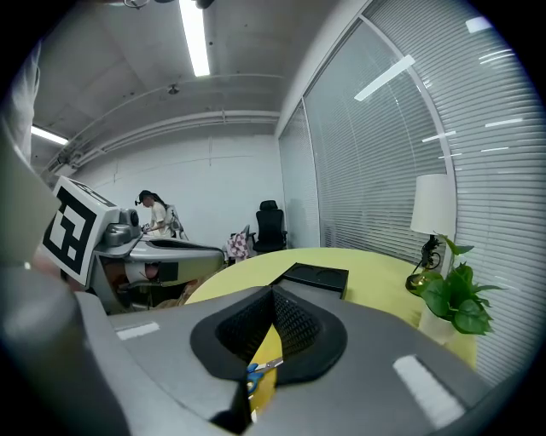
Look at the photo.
the spot at pixel (259,269) vs the spot at pixel (268,170) closest ... The spot at pixel (259,269).
the spot at pixel (257,130) distance to camera ... 2.36 metres.
the spot at pixel (171,161) depth value ... 2.08 metres.
the spot at pixel (204,238) range from camera ... 2.30 metres.
3D distance between the spot at pixel (171,161) and the spot at pixel (206,234) ... 1.68 metres.
the spot at pixel (206,234) depth value ... 2.30 metres.
range to the spot at pixel (274,117) ... 2.05 metres.
